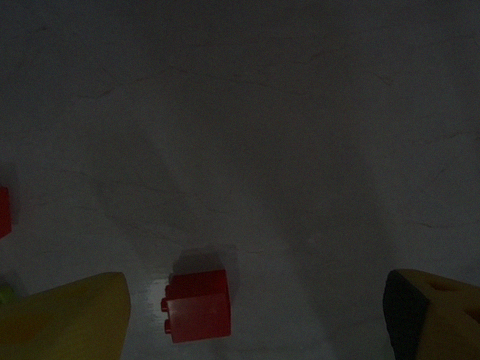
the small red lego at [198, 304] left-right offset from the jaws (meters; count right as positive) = -0.036
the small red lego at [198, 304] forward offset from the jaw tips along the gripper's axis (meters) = 0.098
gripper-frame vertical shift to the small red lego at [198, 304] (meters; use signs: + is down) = 0.116
